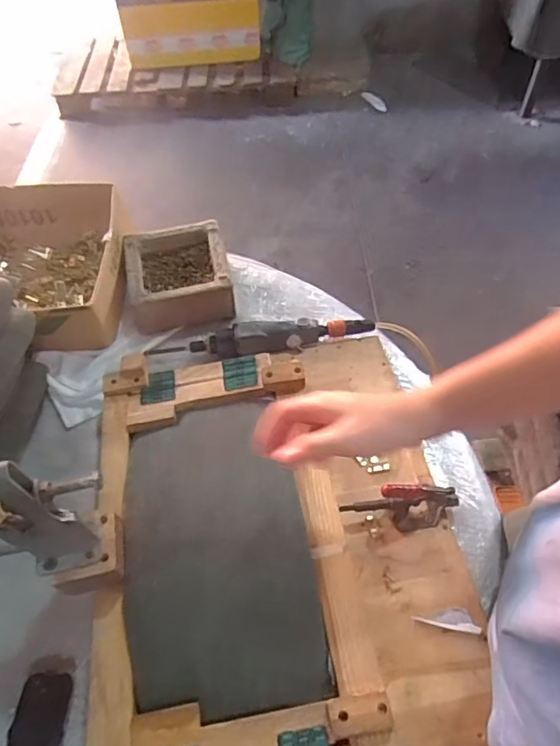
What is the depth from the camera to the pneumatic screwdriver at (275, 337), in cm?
81.8
